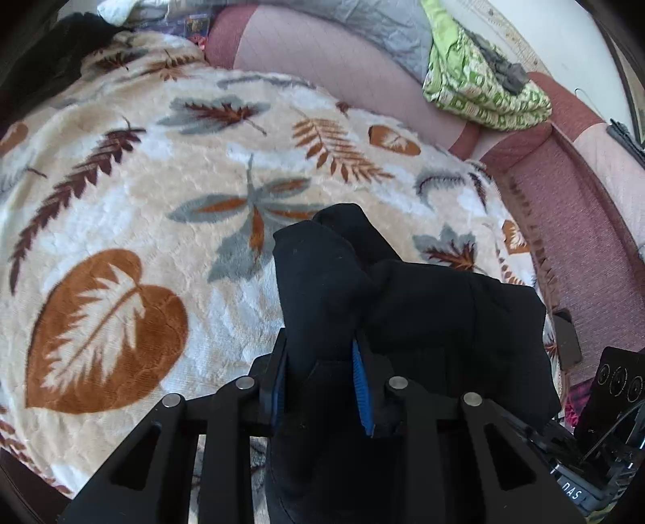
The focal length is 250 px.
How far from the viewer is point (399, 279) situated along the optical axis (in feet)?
0.45

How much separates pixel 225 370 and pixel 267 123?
0.30 meters

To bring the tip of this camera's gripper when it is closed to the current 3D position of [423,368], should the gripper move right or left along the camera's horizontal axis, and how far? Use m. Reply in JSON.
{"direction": "right", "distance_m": 0.056}

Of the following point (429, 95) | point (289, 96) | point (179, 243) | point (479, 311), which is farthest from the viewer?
point (429, 95)

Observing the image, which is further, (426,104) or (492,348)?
(426,104)

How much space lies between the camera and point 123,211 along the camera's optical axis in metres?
0.16

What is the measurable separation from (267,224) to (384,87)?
50.2cm

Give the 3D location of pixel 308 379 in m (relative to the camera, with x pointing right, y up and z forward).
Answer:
(-0.005, -0.047, 0.099)

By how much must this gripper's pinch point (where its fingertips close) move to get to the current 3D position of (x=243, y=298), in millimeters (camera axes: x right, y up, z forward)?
(-56, 14, 41)

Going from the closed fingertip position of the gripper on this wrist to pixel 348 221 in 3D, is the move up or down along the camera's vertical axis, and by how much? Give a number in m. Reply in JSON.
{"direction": "up", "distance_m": 0.068}

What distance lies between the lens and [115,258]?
13.8 centimetres

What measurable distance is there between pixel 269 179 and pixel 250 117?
0.13 meters

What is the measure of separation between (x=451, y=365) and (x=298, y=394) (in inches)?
3.53

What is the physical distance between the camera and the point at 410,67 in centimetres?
40.4

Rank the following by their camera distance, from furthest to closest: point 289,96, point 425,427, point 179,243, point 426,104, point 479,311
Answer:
point 426,104
point 289,96
point 179,243
point 479,311
point 425,427

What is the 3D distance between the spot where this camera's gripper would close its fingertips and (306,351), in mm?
29

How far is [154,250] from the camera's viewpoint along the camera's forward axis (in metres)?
0.16

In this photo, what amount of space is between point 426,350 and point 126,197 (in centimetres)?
26.0

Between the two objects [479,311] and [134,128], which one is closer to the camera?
[479,311]

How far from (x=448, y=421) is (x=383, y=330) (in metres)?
0.07

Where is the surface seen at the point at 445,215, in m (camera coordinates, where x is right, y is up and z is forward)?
(0.200, 0.088, 0.358)

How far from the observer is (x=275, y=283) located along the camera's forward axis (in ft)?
0.62

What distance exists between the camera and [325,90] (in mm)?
445

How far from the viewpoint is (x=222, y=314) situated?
0.16m

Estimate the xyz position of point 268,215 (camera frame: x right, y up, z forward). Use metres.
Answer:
(-0.048, 0.049, 0.219)

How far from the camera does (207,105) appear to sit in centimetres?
26.6
